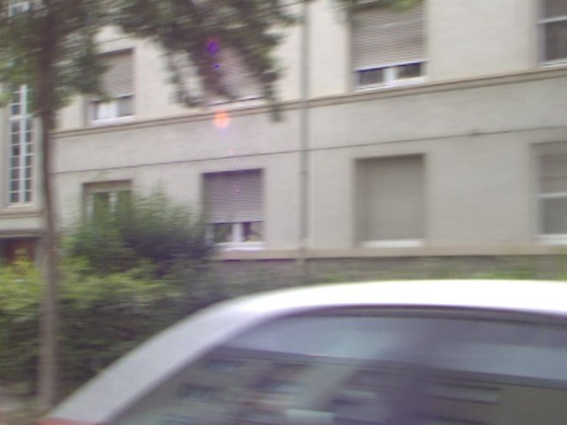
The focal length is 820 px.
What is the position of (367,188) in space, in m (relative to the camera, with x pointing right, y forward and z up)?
(1.64, 16.51, 0.45)

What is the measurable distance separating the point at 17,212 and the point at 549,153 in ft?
43.4

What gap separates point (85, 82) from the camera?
11108 millimetres

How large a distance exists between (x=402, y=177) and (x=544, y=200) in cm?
271

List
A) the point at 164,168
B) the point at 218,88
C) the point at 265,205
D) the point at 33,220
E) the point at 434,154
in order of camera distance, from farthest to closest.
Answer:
the point at 33,220, the point at 164,168, the point at 265,205, the point at 434,154, the point at 218,88

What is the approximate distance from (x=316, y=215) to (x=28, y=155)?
9.03 m

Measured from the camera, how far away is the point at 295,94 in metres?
17.2

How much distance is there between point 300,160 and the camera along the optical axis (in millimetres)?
17072

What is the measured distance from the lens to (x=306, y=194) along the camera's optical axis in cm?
1682

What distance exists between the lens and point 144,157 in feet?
62.6

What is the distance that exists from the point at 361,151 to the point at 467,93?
7.42 feet

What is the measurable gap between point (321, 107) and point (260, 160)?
173cm

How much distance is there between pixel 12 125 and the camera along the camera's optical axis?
22.0 metres

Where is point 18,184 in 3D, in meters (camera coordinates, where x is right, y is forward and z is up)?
(-7.54, 23.05, 0.79)

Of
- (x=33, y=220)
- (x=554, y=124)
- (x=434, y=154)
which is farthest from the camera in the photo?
(x=33, y=220)

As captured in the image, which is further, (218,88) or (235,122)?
(235,122)

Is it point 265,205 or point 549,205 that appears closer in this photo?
point 549,205

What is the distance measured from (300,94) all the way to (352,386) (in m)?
14.3

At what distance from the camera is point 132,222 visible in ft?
43.1

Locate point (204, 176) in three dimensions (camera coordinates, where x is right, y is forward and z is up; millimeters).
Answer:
(-1769, 18228, 755)

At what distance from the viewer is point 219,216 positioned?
609 inches

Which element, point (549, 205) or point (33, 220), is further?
point (33, 220)

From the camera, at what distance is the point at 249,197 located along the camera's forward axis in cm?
1781
